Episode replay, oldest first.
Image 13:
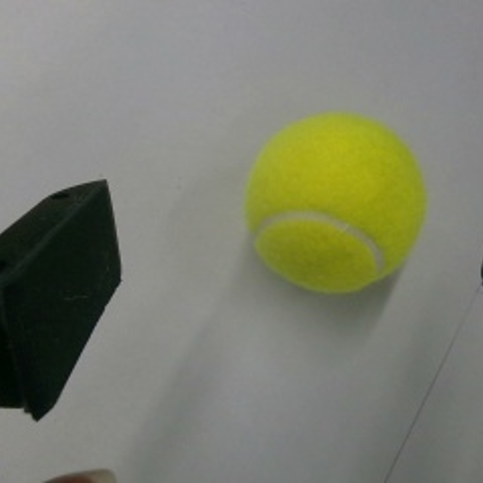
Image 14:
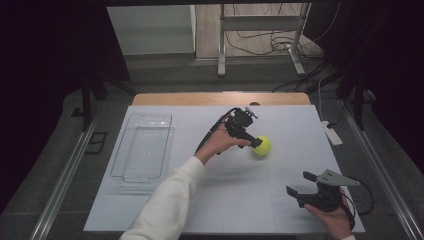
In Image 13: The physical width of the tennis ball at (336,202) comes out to 61 millimeters.
